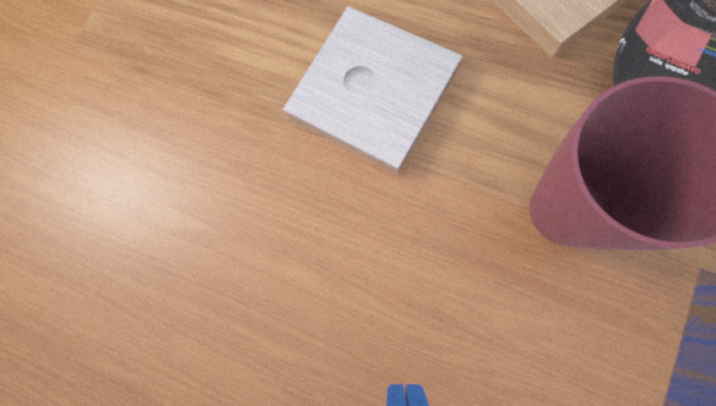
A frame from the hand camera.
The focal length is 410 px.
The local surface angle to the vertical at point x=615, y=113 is 6 degrees.
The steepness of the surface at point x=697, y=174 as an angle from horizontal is 84 degrees.
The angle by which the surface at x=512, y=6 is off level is 90 degrees.
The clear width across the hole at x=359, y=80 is 2.6 cm.
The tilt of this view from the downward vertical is 14 degrees.
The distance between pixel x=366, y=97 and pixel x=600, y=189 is 18.9 cm.
